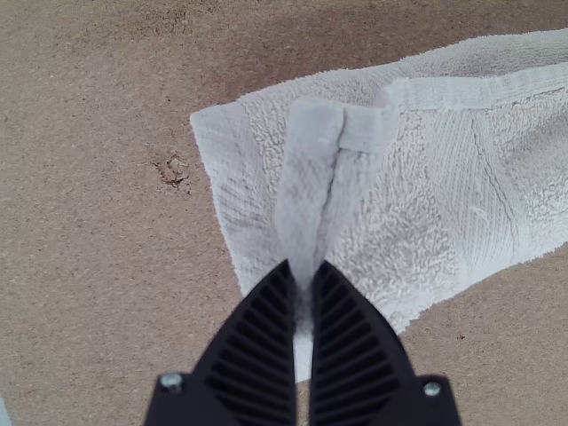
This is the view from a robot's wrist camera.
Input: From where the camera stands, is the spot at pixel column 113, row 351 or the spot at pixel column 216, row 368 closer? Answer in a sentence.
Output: Of the two, the spot at pixel column 113, row 351 and the spot at pixel column 216, row 368, the one nearest the camera is the spot at pixel column 216, row 368.
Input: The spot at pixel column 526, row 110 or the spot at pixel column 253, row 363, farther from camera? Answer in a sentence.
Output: Of the spot at pixel column 526, row 110 and the spot at pixel column 253, row 363, the one with the larger depth is the spot at pixel column 526, row 110.
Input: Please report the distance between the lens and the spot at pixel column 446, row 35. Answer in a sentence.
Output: The spot at pixel column 446, row 35 sits 216 mm from the camera.
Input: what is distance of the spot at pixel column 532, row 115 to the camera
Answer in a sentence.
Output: The camera is separated from the spot at pixel column 532, row 115 by 155 mm.
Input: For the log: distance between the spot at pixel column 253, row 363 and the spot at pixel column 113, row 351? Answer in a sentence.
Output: From the spot at pixel column 253, row 363 to the spot at pixel column 113, row 351 it is 130 mm.
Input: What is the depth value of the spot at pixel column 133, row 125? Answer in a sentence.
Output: The estimated depth of the spot at pixel column 133, row 125 from the camera is 198 mm.
